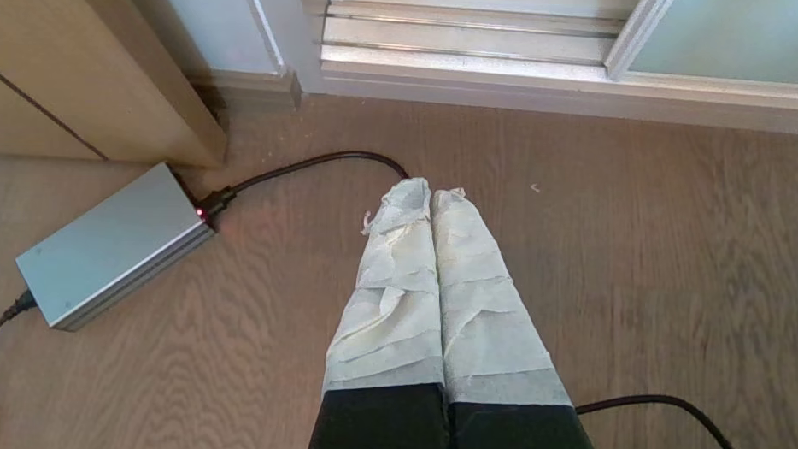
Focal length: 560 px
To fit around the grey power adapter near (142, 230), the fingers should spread 110 mm.
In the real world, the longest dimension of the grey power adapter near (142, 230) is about 210 mm.
